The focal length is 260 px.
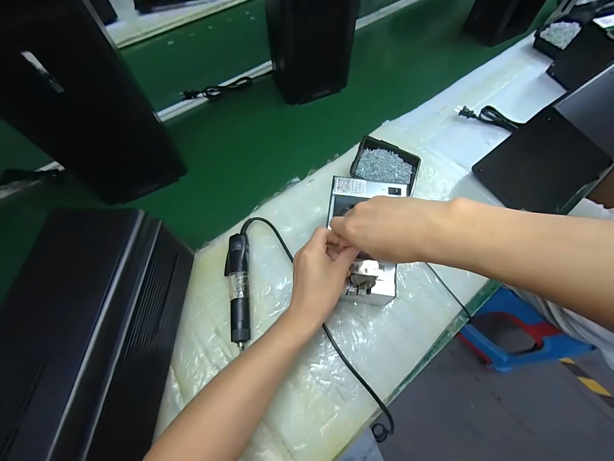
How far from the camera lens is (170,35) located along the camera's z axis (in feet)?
3.035

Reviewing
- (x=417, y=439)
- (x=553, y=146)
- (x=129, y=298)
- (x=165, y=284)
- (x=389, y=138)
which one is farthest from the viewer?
(x=417, y=439)

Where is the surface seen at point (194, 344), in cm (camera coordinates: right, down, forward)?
(-19.9, 20.1, 46.7)

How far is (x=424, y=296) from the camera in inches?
19.39

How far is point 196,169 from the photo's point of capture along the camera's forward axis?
26.66 inches

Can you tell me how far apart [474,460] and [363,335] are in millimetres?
1034

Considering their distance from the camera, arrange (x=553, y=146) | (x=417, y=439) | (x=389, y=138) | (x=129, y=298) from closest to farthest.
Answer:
(x=129, y=298) < (x=553, y=146) < (x=389, y=138) < (x=417, y=439)

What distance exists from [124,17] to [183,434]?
1321mm

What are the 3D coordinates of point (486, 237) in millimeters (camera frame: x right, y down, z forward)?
(133, 5, 197)

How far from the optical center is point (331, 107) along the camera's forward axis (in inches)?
32.57

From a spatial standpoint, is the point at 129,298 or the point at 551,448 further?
the point at 551,448

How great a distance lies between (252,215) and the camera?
0.567 meters

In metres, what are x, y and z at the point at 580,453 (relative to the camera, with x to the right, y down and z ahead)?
(1.074, 0.875, 1.038)

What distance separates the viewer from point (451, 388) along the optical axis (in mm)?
1079

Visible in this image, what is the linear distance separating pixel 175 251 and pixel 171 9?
111.6 centimetres

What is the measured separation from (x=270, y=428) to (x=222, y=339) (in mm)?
158

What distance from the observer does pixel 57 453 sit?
0.254 metres

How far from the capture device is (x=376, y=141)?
0.595 meters

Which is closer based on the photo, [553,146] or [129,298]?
[129,298]

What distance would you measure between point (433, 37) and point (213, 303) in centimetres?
176.9

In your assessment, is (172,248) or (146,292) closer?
(146,292)

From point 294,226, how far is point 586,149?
1.673 ft

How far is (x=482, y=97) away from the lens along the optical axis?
0.741m
